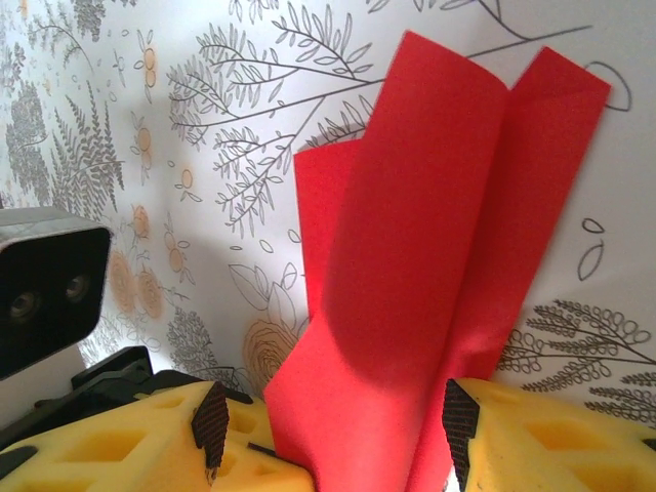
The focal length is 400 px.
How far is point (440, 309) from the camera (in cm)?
8.8
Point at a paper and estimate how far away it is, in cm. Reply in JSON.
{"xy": [359, 374], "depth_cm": 9.7}
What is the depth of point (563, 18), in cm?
7.3
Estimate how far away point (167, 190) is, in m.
0.186
